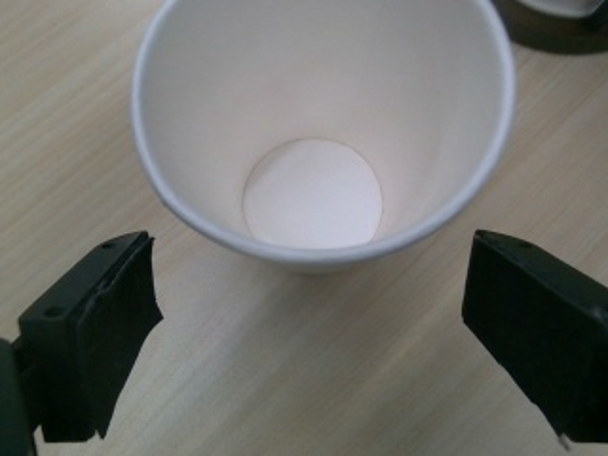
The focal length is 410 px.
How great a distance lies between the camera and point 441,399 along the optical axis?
0.162 meters

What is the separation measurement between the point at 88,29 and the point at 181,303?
0.507ft

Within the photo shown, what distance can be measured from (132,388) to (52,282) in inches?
2.34

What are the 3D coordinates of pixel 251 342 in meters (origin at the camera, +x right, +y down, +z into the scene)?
(-0.022, 0.047, 0.167)

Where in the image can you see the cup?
[322, 133]

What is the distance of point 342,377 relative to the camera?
16.4cm

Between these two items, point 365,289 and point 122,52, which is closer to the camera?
point 365,289

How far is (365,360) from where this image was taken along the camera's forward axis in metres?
0.166

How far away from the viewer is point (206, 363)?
0.164 m

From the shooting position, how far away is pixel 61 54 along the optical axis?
7.99 inches

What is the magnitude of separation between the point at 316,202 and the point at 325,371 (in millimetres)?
67

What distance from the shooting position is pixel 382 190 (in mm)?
166

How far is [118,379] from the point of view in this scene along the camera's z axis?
0.257 ft

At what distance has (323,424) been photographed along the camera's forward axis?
0.159 meters

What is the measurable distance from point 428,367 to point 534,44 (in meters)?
0.157

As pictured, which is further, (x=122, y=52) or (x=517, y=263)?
(x=122, y=52)

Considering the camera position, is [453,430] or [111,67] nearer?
[453,430]

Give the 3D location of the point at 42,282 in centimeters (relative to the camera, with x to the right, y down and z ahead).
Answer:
(-11.6, 2.4, 17.2)
